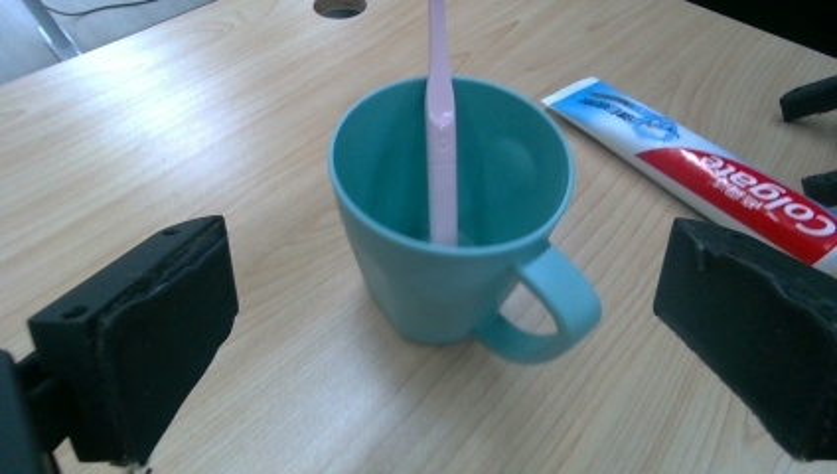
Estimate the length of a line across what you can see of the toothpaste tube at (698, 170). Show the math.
True size: about 3.6 cm
Edge pixels: (683, 198), (714, 145)
Apparent size = sqrt((714 - 683)^2 + (198 - 145)^2) = 61 px
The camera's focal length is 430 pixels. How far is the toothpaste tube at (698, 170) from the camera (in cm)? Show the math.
Distance = focal length * true size / apparent size = 430 * 3.6 / 61 = 25.4 cm
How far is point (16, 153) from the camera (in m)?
0.281
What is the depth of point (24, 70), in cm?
124.0
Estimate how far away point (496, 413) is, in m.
0.199
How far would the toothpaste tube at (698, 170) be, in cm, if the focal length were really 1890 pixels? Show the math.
Distance = focal length * true size / apparent size = 1890 * 3.6 / 61 = 111.5 cm
